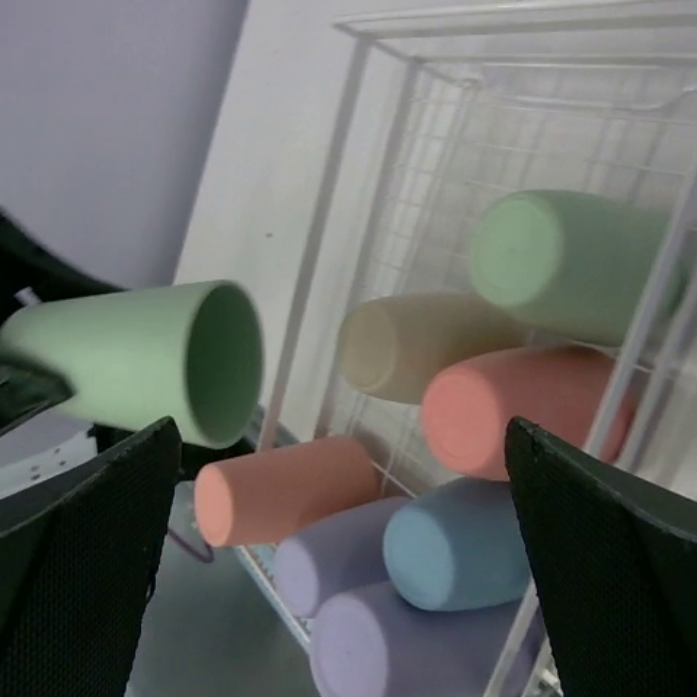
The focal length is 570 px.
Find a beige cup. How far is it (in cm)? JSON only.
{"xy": [397, 341], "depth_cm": 31.0}
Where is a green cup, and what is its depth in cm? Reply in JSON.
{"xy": [149, 355], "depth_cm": 26.4}
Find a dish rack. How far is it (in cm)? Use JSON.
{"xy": [646, 102], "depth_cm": 35.6}
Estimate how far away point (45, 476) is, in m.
0.558
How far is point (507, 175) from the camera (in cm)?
43.0
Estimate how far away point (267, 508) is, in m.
0.412
